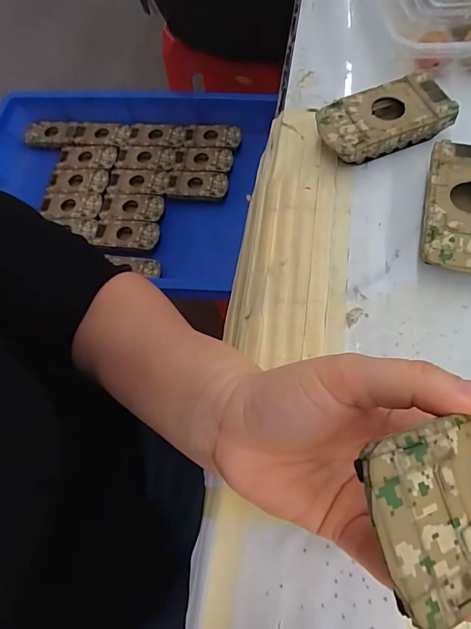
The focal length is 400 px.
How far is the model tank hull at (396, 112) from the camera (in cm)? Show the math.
Endpoints: (323, 140), (447, 96)
Actual size ≈ 10.0 cm
Size in the image = √((447 - 323)² + (140 - 96)²) = 132 px
Distance = focal length · actual size / size in the image = 400 · 10.0 / 132 = 30.3 cm
